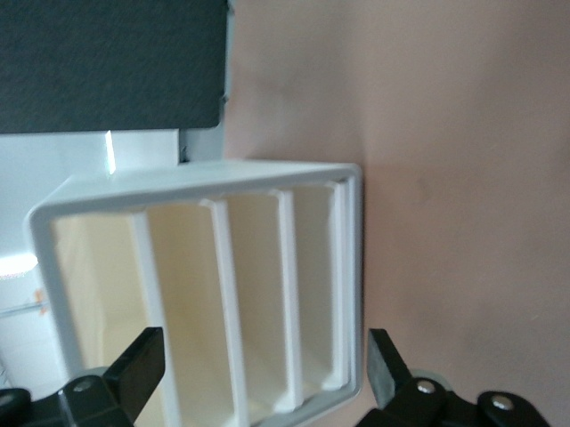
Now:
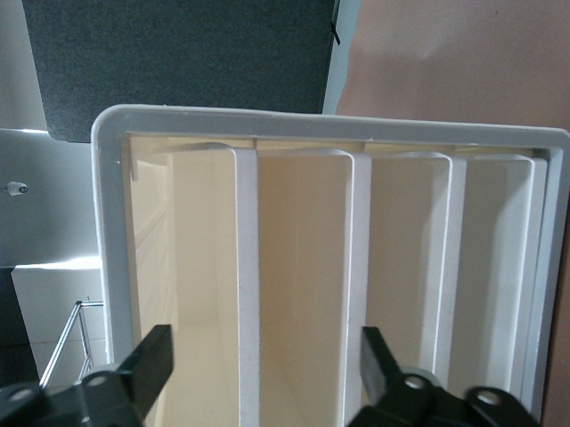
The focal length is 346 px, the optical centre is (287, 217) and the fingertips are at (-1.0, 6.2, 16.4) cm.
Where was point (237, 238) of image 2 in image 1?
[140, 270]
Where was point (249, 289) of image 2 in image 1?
[155, 300]
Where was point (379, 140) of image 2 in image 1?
[229, 193]
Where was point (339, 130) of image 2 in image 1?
[200, 191]
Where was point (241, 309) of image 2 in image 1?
[151, 313]
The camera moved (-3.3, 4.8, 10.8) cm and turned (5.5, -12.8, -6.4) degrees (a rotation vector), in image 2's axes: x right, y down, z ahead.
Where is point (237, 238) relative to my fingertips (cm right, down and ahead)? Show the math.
In image 1: (140, 270)
Lens distortion: small
Without the rotation = (140, 270) rotated by (-5.5, 12.8, 6.4) degrees = (216, 288)
Disparity in y = 288 − 238 = 50 px
Pixels from centre = 288 − 217 = 71 px
Depth = (focal length × move down − pixels from centre × move ahead) / disparity = (346 × 4.8 − 71 × 10.8) / 50 = (1660.8 − 766.8) / 50 = 894 / 50 = 17.9 cm
Right of the camera = (x − centre x) × depth / focal length = (237 − 287) × 17.9 / 346 = -2.6 cm
Down from the camera = (y − centre y) × depth / focal length = (238 − 217) × 17.9 / 346 = 1.1 cm
From the fingertips = (right, down, depth) − fingertips = (-2.6, 1.1, 17.9) − (-1.0, 6.2, 16.4) = (-1.6, -5.1, 1.5) cm
Would closing now pinch that exact spot? no
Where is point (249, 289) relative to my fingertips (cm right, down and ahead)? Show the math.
In image 1: (155, 300)
Lens distortion: small
Without the rotation = (155, 300) rotated by (-5.5, 12.8, 6.4) degrees = (226, 319)
Disparity in y = 319 − 289 = 30 px
Pixels from centre = 319 − 217 = 102 px
Depth = (focal length × move down − pixels from centre × move ahead) / disparity = (346 × 4.8 − 102 × 10.8) / 30 = (1660.8 − 1101.6) / 30 = 559.2 / 30 = 18.6 cm
Right of the camera = (x − centre x) × depth / focal length = (249 − 287) × 18.6 / 346 = -2.0 cm
Down from the camera = (y − centre y) × depth / focal length = (289 − 217) × 18.6 / 346 = 3.9 cm
From the fingertips = (right, down, depth) − fingertips = (-2.0, 3.9, 18.6) − (-1.0, 6.2, 16.4) = (-1.0, -2.3, 2.2) cm
Would closing now pinch that exact spot? no
